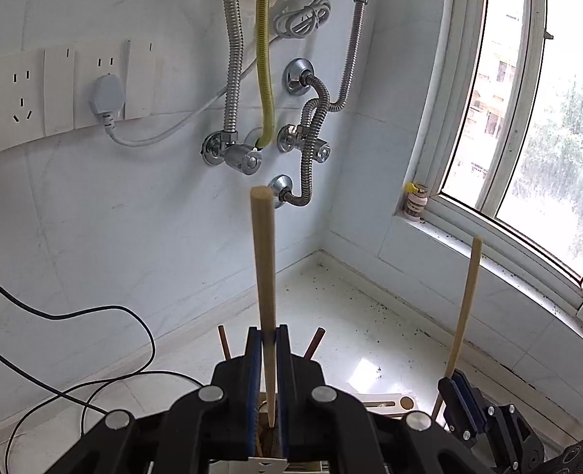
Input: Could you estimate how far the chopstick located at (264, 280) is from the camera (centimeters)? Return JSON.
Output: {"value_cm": 9.2}
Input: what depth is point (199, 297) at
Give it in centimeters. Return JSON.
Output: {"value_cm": 50.2}
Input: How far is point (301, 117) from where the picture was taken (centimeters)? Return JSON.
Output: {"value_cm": 48.2}
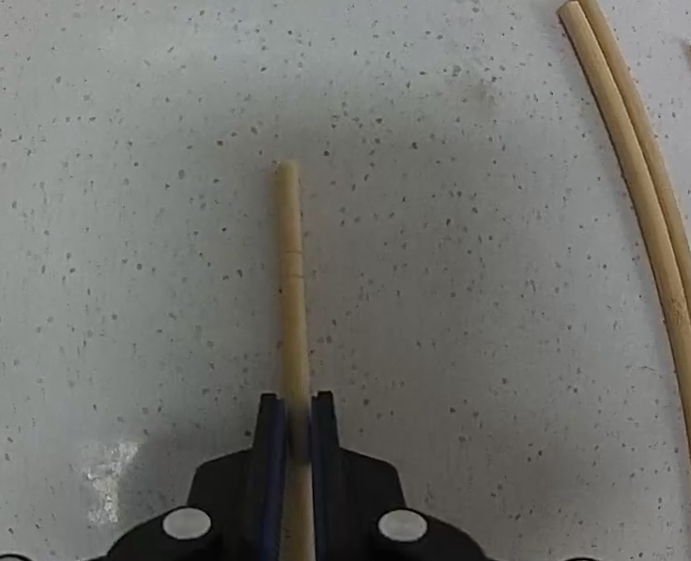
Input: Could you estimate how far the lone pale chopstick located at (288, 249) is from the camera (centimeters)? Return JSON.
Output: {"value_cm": 13.5}
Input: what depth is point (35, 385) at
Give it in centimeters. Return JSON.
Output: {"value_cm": 12.2}
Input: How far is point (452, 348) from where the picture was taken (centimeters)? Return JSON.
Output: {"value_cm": 13.8}
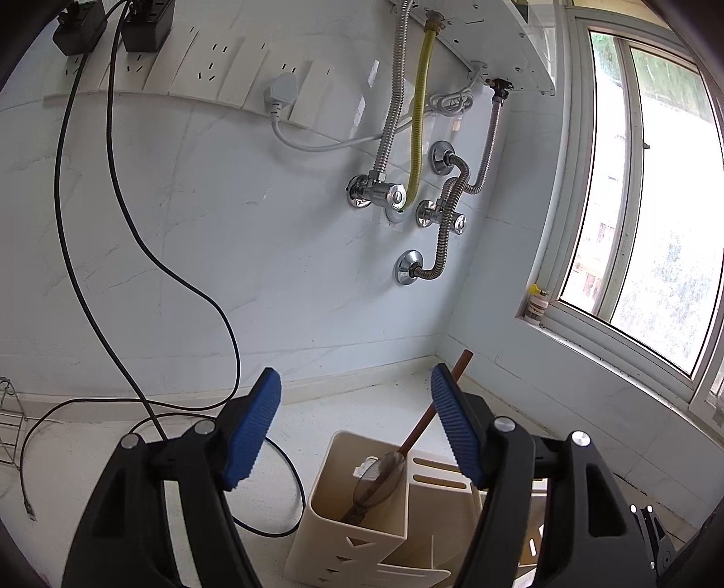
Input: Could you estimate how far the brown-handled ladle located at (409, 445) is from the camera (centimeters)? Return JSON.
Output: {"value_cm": 17.7}
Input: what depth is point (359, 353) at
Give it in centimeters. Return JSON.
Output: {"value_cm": 50.6}
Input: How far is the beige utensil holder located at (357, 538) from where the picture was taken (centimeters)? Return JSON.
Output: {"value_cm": 11.4}
